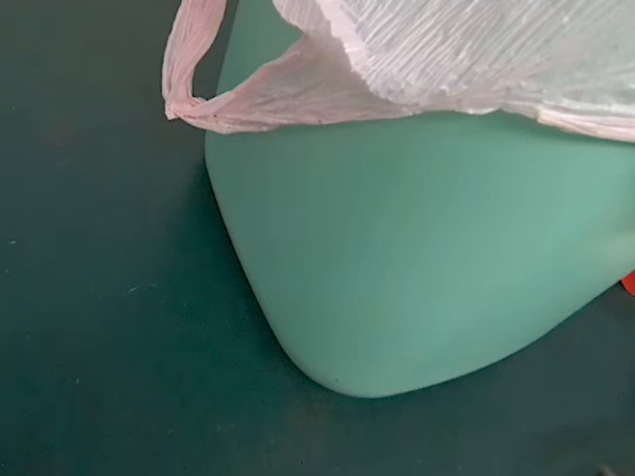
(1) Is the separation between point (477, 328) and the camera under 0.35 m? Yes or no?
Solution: Yes.
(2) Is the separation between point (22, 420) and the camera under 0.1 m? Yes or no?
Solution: No.
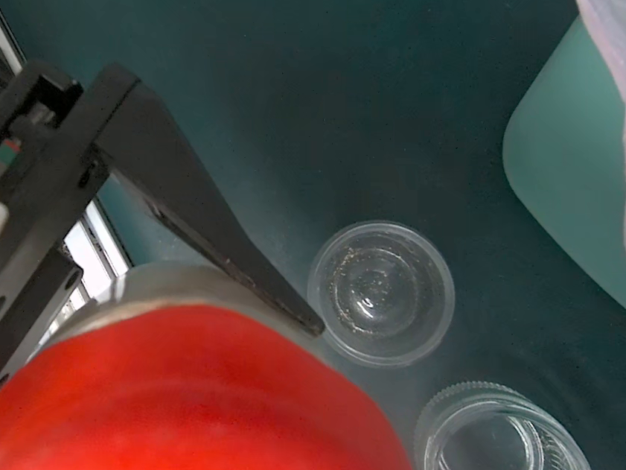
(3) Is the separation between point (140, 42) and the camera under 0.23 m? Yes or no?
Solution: No.
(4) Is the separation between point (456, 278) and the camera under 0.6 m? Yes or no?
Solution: Yes.
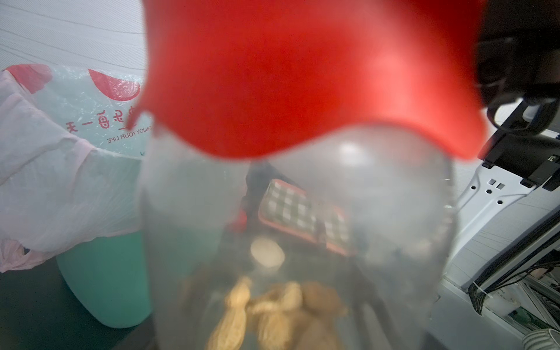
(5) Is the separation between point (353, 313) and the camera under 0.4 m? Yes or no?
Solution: Yes.
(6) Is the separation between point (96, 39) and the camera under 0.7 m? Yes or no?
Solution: Yes.
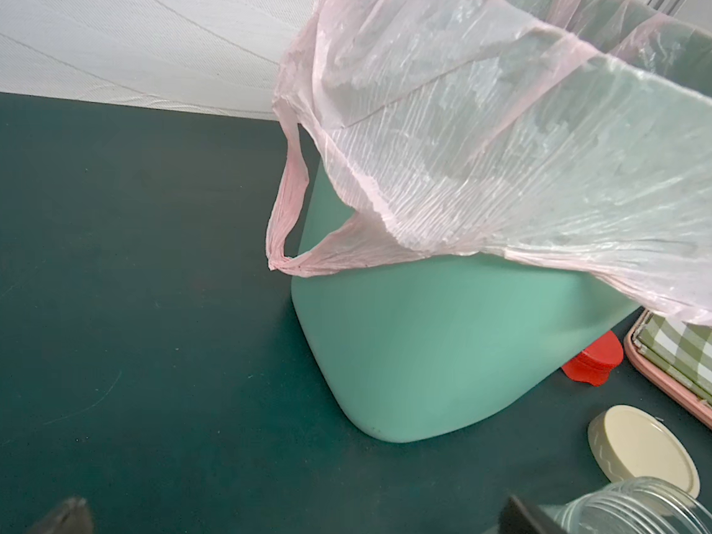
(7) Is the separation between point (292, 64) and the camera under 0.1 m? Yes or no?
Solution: No.
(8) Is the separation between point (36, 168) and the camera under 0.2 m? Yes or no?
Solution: No.
